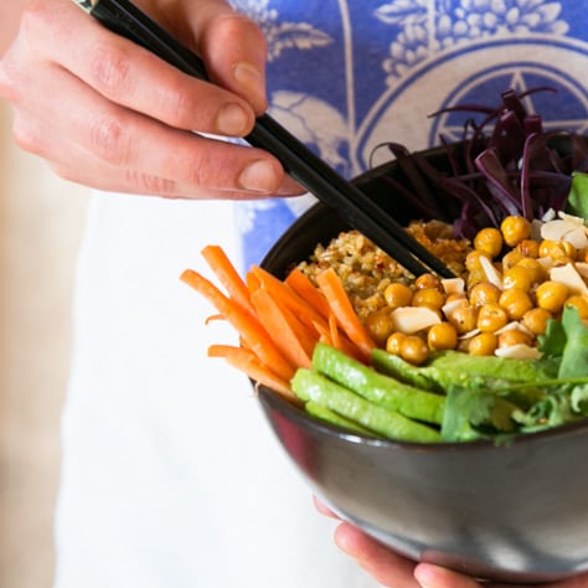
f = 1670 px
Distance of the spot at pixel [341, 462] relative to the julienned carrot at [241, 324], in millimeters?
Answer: 66 mm
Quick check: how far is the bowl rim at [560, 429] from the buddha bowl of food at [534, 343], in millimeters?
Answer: 59 mm
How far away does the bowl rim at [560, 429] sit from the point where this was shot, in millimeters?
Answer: 506 mm
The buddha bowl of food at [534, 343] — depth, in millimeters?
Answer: 561 mm
